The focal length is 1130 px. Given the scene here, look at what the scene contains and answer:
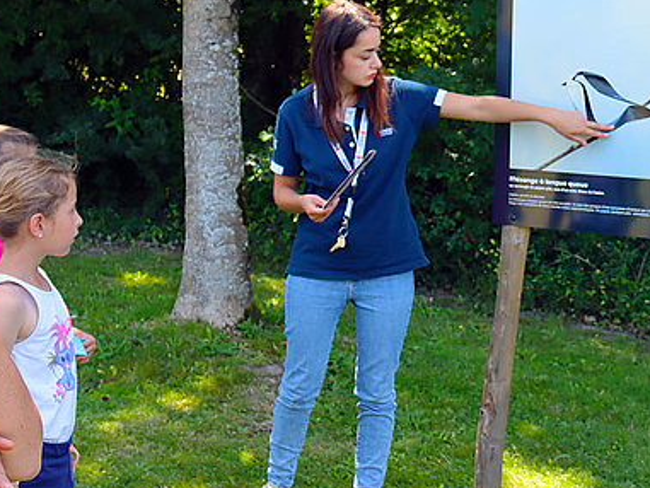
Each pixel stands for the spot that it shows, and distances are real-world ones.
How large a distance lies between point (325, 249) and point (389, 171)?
37 centimetres

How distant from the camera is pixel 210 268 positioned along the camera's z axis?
25.0 ft

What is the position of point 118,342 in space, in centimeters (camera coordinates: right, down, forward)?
(-126, 59, 726)

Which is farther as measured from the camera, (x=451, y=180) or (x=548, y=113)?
(x=451, y=180)

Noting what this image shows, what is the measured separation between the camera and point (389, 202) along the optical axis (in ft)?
13.7

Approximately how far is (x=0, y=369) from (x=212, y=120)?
19.2 ft

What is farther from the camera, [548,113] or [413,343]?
[413,343]

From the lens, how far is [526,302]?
9.10 m

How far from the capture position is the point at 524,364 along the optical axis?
7.33 meters

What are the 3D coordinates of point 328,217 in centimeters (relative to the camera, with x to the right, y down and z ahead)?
(2, -10, 413)

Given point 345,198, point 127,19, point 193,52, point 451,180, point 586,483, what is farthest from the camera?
point 127,19

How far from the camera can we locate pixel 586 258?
884 cm

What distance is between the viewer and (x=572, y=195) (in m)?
4.23

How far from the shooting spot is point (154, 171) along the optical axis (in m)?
11.6

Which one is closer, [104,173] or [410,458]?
[410,458]

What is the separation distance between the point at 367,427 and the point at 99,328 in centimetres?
361

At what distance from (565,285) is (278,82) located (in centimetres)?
454

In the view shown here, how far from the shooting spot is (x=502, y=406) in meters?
4.57

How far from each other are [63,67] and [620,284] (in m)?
6.30

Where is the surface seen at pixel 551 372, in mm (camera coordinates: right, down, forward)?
(1438, 813, 7142)

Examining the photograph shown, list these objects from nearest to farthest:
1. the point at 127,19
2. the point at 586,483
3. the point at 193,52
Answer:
1. the point at 586,483
2. the point at 193,52
3. the point at 127,19

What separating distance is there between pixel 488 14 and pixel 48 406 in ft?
22.3

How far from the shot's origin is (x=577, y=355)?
24.8 feet
